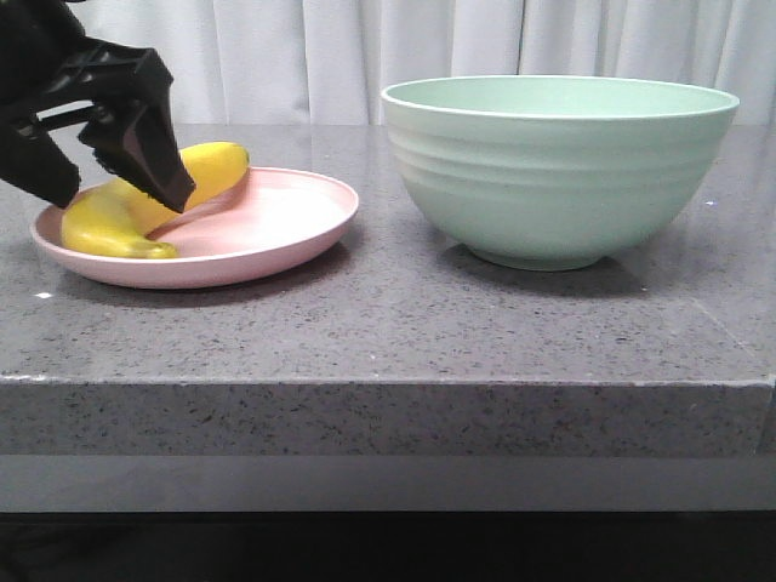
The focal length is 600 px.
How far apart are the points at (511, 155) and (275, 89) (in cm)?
61.6
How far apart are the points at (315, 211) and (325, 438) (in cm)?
22.0
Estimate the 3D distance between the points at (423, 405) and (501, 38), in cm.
66.5
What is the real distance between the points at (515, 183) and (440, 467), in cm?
14.3
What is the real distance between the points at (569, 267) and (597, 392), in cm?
11.6
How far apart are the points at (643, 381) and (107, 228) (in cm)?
27.2
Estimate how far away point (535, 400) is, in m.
0.254
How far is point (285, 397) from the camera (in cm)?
25.4
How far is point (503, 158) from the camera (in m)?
0.282
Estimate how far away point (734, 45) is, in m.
0.787
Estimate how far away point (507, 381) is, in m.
0.252
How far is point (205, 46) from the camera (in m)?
0.800
